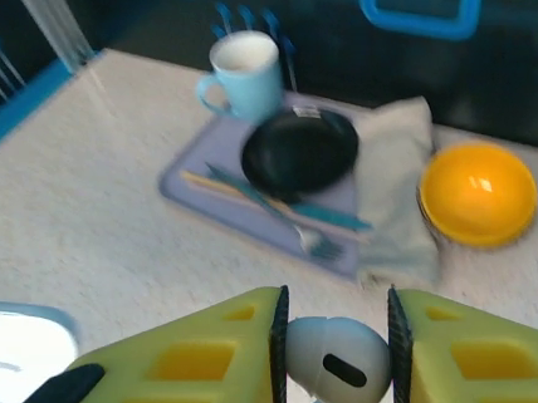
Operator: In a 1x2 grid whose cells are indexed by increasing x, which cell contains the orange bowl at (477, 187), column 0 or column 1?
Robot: column 1
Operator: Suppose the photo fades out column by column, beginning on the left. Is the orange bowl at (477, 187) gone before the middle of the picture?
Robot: no
